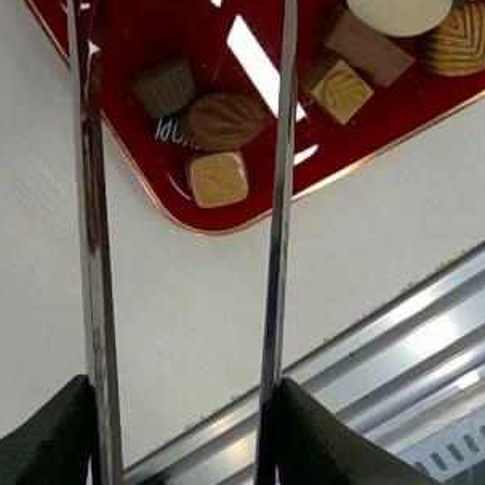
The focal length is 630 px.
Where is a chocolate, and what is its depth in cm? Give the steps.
Pixel: (221, 122)
Opposite edges: (181, 122), (266, 122)
Apparent size = 266 − 181 = 85 px
Actual size ≈ 3.5 cm
Depth = focal length × actual size ÷ apparent size = 630 × 3.5 ÷ 85 = 25.9 cm
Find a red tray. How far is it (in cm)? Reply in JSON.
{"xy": [175, 5], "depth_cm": 25.2}
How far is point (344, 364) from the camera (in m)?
0.344
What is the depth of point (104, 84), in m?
0.263
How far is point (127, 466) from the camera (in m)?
0.374
